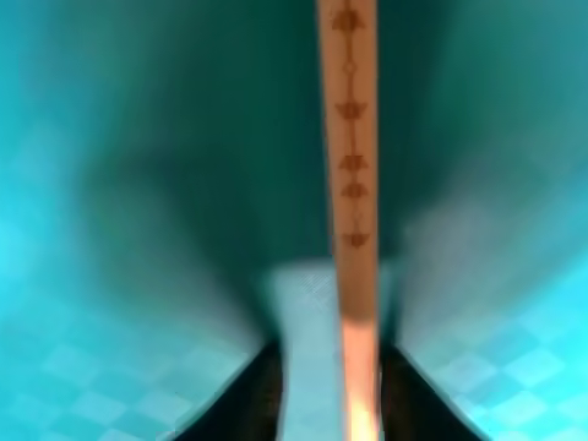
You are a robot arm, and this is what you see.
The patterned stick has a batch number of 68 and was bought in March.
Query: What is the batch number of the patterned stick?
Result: Batch number 68
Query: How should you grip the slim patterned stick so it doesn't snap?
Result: Gently, without bending it
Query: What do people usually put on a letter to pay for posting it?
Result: A postage stamp
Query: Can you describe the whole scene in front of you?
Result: A slim orange-brown stick with a row of dark printed motifs runs down the view, passing between two dark tips at the bottom. Behind it is a blurry teal and blue background, with a pale checkered pattern in the lower corners.
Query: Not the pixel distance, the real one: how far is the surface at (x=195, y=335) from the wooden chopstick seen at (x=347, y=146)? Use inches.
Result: About 2.3 inches.
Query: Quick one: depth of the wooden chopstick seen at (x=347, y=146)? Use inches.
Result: About 2.6 inches.
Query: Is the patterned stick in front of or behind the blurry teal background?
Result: Front
